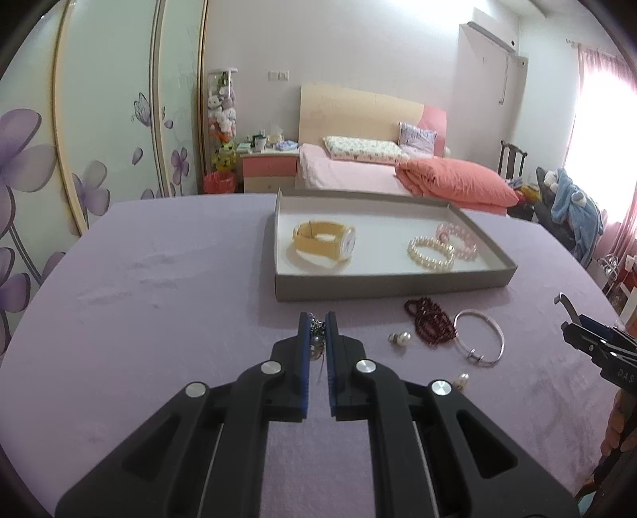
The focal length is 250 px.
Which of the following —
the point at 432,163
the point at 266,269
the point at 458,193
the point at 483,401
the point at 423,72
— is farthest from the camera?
the point at 423,72

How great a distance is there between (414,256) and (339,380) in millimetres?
268

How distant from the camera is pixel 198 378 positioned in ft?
0.53

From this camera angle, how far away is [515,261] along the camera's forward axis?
33.9 cm

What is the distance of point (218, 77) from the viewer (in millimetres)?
1448

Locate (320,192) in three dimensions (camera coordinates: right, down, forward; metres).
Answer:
(0.005, -0.109, 0.386)

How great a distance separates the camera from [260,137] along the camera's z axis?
5.947 feet

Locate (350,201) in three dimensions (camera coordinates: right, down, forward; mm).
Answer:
(54, -98, 397)

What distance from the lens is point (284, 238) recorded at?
12.56 inches

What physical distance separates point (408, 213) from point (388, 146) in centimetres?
179.5

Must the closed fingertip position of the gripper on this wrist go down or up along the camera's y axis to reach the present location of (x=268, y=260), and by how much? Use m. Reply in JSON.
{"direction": "up", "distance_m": 0.034}

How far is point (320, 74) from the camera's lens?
5.487 ft

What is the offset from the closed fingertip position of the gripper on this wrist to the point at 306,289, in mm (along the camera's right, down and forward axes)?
(-10, -7, 98)

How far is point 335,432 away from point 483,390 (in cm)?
14.0

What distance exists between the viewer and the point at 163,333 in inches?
7.35

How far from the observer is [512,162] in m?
1.86

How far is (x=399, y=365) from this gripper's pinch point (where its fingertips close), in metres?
0.10

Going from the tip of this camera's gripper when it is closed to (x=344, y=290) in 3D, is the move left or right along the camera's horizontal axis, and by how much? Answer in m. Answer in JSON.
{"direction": "right", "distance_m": 0.026}

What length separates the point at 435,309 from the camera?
233 mm

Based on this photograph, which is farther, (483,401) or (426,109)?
(426,109)

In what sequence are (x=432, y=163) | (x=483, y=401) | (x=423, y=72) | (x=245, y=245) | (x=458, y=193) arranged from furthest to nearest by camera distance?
(x=423, y=72) > (x=432, y=163) > (x=458, y=193) > (x=245, y=245) > (x=483, y=401)

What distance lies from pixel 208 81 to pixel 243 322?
2.13 m

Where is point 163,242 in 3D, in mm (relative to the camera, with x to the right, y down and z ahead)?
(-218, -26, 297)

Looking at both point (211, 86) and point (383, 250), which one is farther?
point (211, 86)

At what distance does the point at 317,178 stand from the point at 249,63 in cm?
132.9

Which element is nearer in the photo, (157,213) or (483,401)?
(483,401)

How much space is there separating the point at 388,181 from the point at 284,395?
1.56 m
